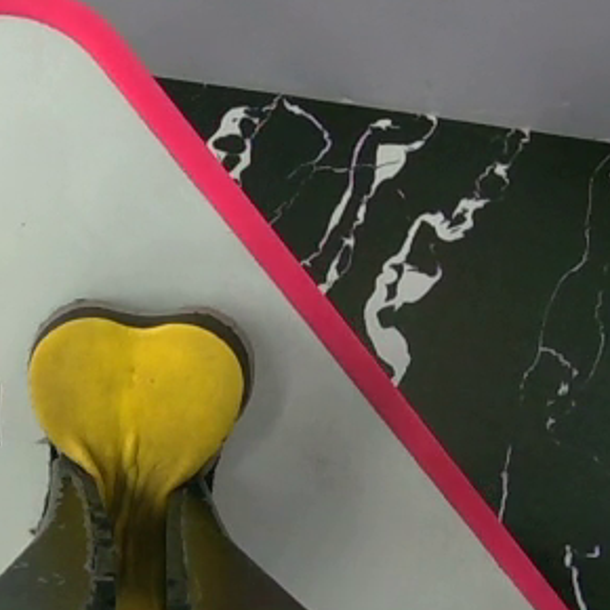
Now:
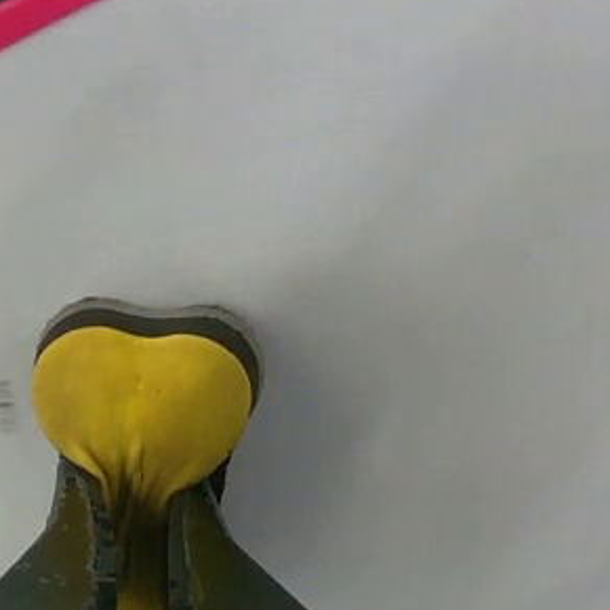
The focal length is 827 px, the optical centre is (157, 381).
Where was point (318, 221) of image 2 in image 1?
out of view
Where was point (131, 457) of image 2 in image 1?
moved
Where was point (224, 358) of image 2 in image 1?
moved
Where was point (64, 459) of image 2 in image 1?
moved
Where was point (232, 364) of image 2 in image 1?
moved
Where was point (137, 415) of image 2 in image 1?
moved
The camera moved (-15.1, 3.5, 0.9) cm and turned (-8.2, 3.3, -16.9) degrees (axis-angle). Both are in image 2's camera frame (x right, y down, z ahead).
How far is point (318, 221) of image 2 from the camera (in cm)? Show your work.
Same point in image 1: out of view, so can't triangulate
Depth by eye ≈ 13.7 cm
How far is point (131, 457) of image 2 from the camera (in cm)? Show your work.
Same point in image 1: it moved, so can't triangulate
Depth by eye ≈ 12.8 cm
